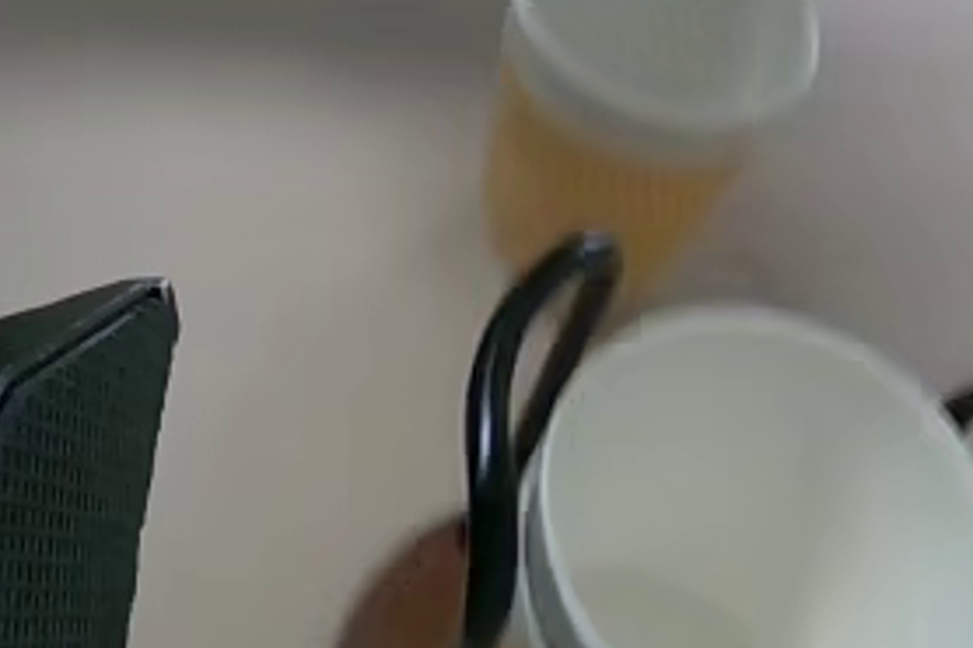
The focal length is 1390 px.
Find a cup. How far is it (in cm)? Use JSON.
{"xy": [656, 50], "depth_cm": 34.4}
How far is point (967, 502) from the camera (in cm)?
21.4
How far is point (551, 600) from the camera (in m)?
0.194
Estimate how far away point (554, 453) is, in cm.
20.8
